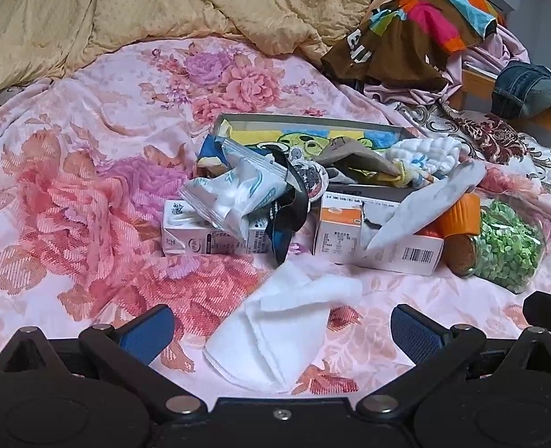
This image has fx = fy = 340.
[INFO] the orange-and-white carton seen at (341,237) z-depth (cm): 31.9
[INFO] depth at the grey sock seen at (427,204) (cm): 29.2
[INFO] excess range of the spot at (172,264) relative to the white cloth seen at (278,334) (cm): 5.1
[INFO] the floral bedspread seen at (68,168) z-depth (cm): 30.2
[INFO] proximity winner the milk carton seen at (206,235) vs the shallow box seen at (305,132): milk carton
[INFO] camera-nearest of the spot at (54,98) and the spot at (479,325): spot at (479,325)
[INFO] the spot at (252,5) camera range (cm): 82.7
